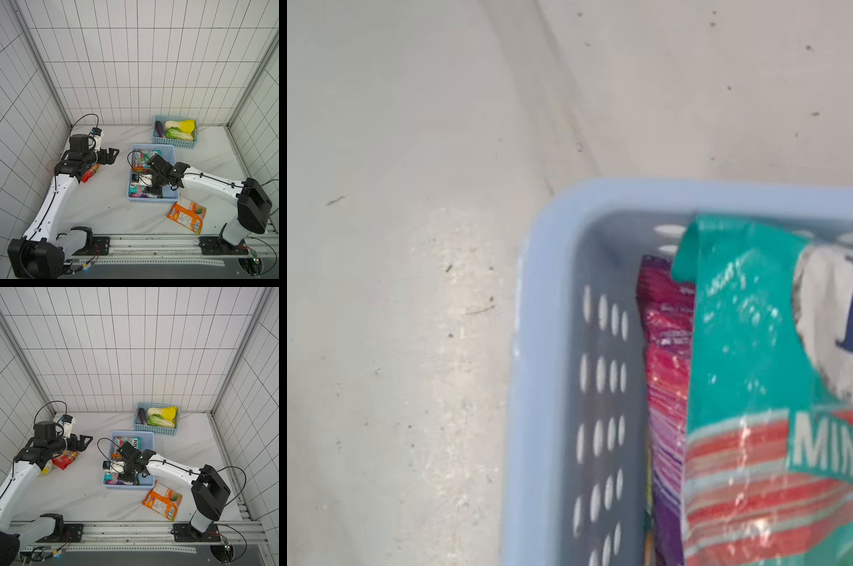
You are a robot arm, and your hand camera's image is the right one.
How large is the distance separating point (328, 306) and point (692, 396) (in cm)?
14.7

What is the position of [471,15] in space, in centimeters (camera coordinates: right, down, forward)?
(-3.0, -8.8, 23.5)

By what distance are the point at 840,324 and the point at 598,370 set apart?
0.196 ft

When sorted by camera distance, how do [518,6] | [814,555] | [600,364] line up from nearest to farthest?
[814,555] < [600,364] < [518,6]

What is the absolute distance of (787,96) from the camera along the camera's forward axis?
0.20 m

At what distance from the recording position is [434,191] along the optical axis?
227mm

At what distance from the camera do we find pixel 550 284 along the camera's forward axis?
0.13 m

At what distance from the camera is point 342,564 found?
21.2 cm

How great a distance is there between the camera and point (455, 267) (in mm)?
221

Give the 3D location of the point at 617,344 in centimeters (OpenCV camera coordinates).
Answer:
(1.3, 1.5, 15.6)

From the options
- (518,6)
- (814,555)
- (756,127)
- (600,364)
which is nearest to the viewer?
(814,555)

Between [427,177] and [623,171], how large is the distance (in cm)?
6.7

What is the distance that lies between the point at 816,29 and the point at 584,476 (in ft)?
0.56

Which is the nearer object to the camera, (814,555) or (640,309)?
(814,555)

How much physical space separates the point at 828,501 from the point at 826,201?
0.06 metres

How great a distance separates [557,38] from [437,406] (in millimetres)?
127

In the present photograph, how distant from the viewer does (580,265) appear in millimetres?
132

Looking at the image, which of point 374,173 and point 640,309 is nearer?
point 640,309

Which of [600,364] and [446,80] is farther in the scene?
[446,80]

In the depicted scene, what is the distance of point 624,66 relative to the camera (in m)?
0.22

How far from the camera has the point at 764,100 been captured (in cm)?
20.6

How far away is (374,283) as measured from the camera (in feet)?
0.74

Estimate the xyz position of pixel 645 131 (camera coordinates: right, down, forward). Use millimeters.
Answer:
(29, -50, 214)
